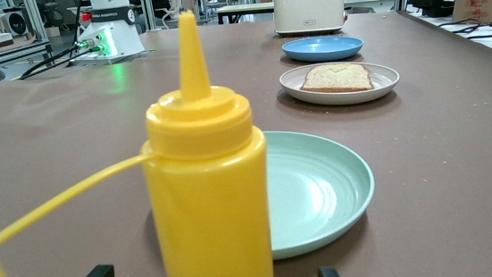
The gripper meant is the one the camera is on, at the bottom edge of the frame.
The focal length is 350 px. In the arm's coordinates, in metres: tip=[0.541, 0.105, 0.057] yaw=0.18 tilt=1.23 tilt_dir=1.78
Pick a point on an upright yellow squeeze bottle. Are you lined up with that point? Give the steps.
Upright yellow squeeze bottle: at (214, 238)
Going straight down, the gripper lands at: (219, 275)
Error right in the picture ≈ 0.004 m
Error up in the picture ≈ -0.022 m, after correcting for the viewing angle (in raw pixels, the point is above the landing spot)
Picture right, in the arm's axes = (cos(yaw), sin(yaw)) = (cos(0.18), sin(0.18)) = (0.984, 0.179)
Picture up, in the arm's axes = (-sin(yaw), cos(yaw)) = (-0.179, 0.984)
Move = error right × picture right + error up × picture up = 0.004 × (0.984, 0.179) + (-0.022) × (-0.179, 0.984) = (0.008, -0.021) m
Target = tip + move = (0.541, 0.105) + (0.008, -0.021) = (0.549, 0.084) m
Length of the move = √(0.008² + (-0.021)²) = 0.022 m
Lined up (within 0.02 m)? 0.022 ≥ 0.02, so no
